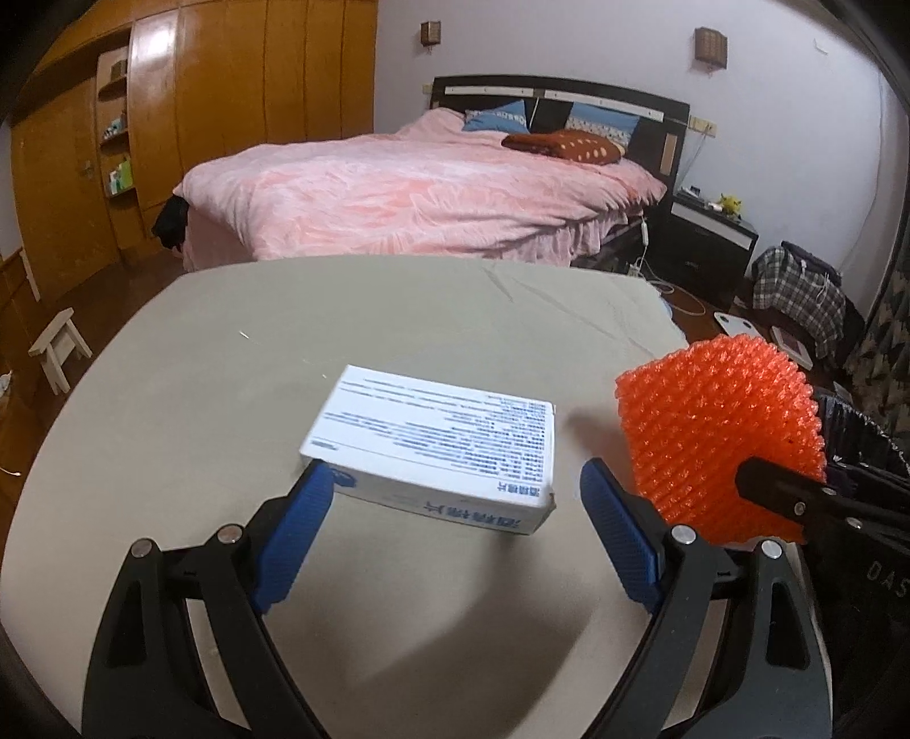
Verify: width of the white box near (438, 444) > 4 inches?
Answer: No.
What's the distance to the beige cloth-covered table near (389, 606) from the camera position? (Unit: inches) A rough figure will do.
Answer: 4
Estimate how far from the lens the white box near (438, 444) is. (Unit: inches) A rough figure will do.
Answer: 5
